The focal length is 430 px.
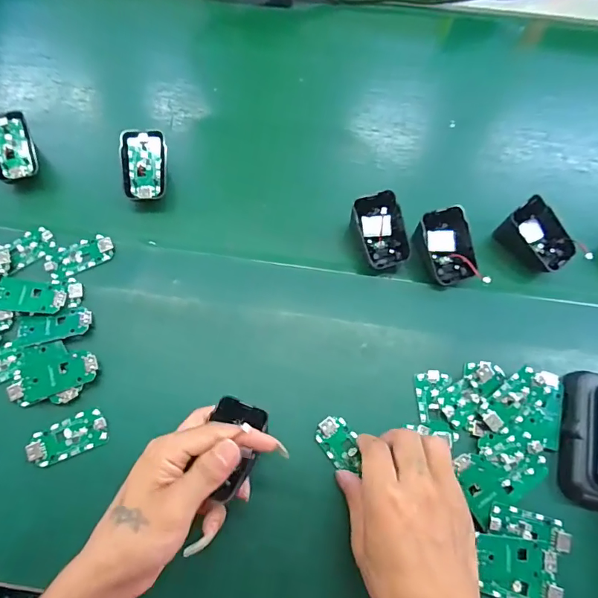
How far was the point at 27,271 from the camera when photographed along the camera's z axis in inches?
15.12

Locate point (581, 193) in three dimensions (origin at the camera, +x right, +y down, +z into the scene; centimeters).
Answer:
(29.7, -11.0, 50.0)

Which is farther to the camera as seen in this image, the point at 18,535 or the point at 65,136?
the point at 65,136

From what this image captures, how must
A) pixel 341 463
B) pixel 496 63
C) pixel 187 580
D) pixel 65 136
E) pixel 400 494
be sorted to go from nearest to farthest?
pixel 400 494 → pixel 187 580 → pixel 341 463 → pixel 65 136 → pixel 496 63

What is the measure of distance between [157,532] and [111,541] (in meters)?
0.03

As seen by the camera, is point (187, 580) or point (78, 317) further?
point (78, 317)

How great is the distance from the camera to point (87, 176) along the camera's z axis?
0.46 m

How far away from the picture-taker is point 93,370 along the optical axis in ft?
1.15

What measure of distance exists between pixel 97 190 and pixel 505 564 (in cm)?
50.2

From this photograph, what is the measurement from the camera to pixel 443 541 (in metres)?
0.27

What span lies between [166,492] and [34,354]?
0.19 m

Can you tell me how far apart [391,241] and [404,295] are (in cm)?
5.4

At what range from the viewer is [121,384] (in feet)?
1.18

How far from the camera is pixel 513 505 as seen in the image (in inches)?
13.75

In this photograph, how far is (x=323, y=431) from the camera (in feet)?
1.17

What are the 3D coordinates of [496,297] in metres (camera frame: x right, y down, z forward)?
(0.181, 0.002, 0.425)

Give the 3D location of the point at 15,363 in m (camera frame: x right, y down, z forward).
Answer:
(-0.250, 0.058, 0.353)

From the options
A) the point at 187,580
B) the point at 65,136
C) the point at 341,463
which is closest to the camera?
the point at 187,580

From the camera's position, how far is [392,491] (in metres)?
0.28

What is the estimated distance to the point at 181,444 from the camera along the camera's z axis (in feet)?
0.91

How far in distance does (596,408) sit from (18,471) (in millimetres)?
473

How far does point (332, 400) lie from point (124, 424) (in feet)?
0.59

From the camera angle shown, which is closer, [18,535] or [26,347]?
[18,535]
